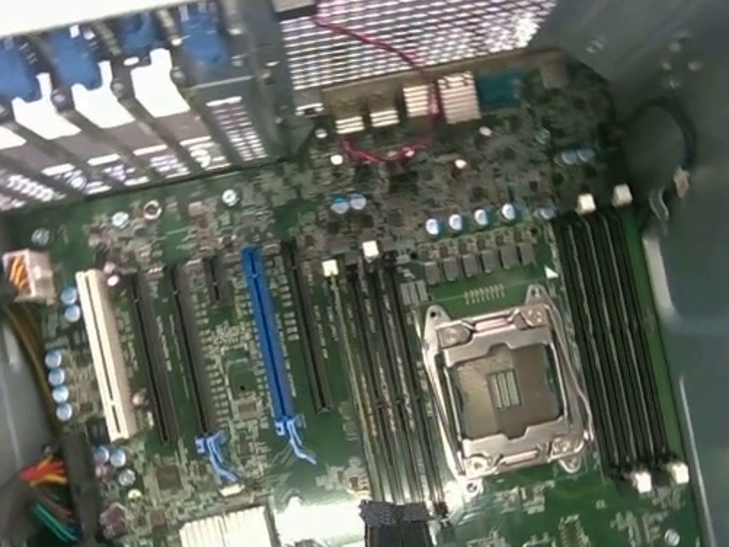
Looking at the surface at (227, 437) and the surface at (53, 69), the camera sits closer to the surface at (53, 69).
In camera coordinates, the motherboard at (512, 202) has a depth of 12.3 in.
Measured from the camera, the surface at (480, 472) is 11.6 in away.
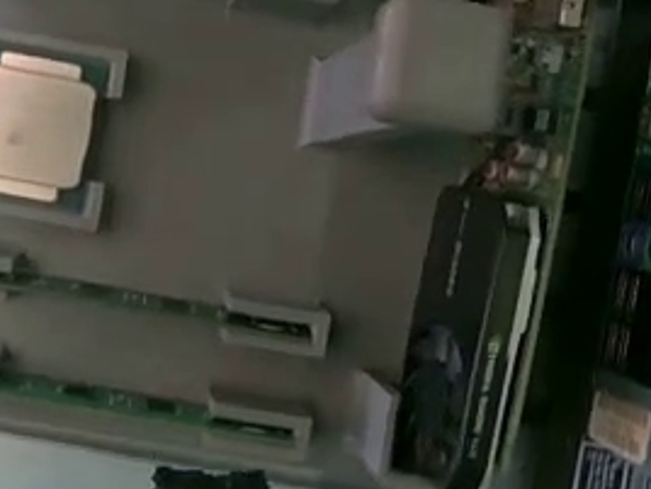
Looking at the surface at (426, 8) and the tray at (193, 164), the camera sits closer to the surface at (426, 8).
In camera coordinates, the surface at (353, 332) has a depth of 14.2 in.
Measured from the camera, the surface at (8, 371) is 13.2 in away.
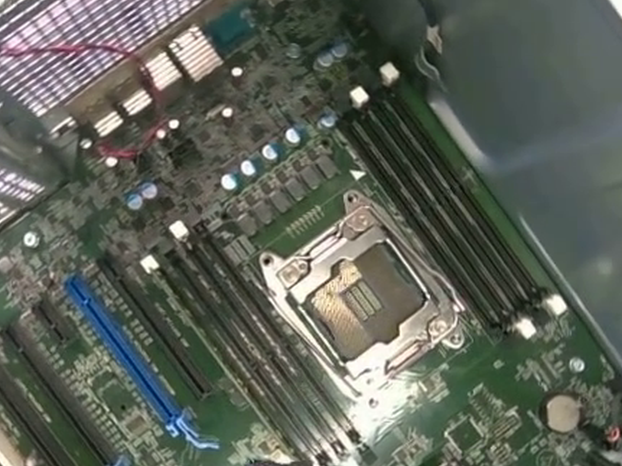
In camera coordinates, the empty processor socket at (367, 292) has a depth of 12.1 in.
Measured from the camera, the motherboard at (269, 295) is 11.4 in away.
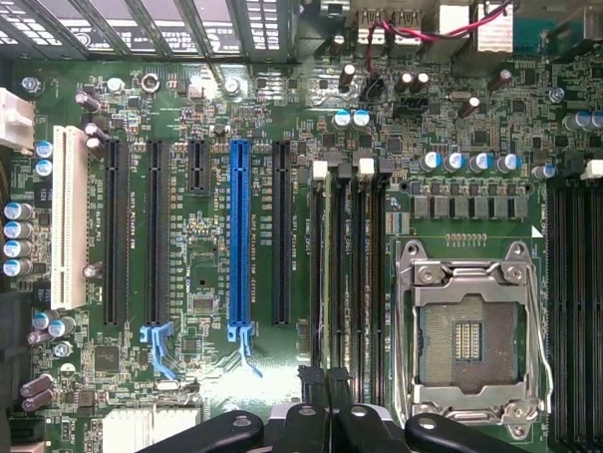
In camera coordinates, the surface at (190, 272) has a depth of 7.8 in.
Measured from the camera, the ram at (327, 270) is 7.7 in away.
